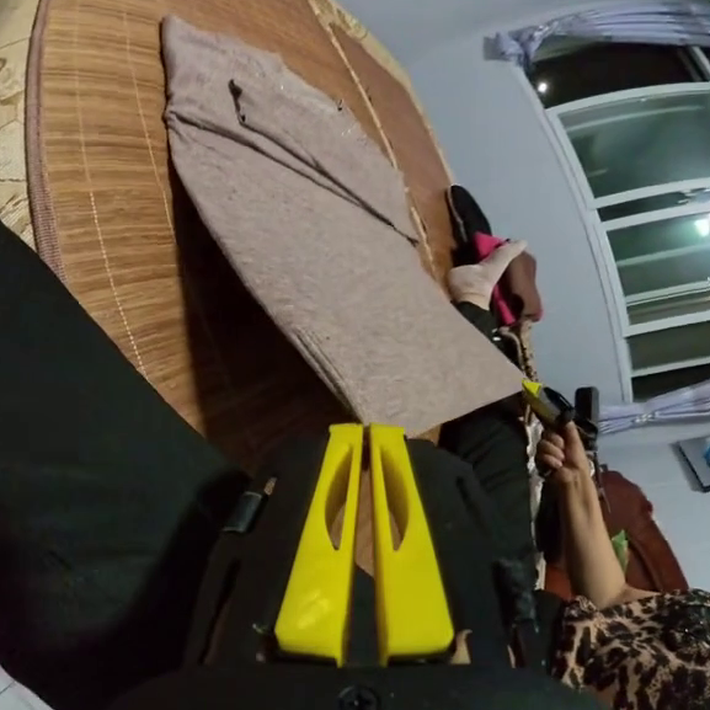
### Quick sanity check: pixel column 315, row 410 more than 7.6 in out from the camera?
Yes

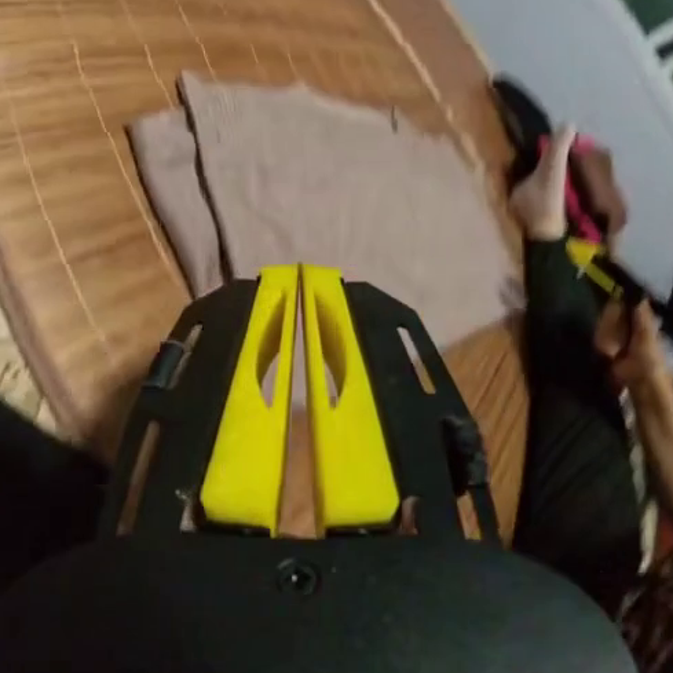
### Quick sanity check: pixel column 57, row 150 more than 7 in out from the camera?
Yes

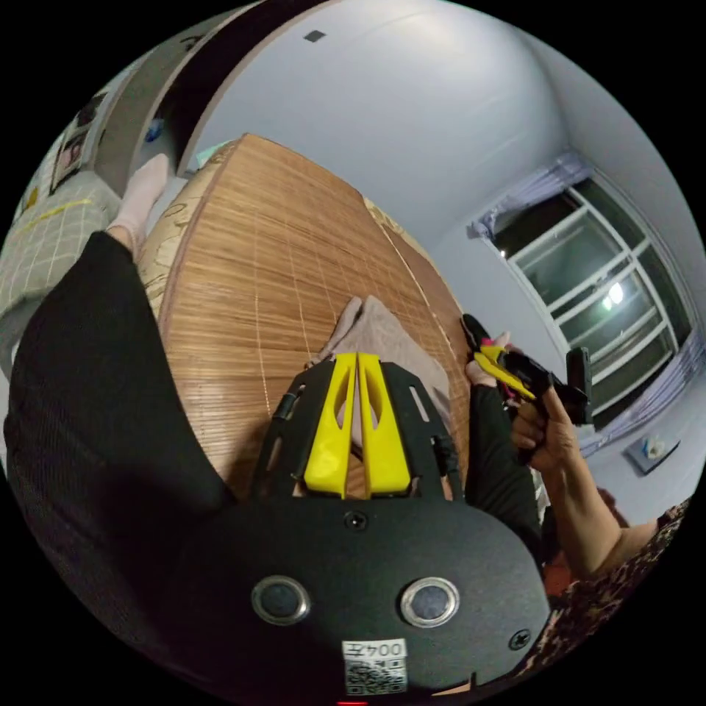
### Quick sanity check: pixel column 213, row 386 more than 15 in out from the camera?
No

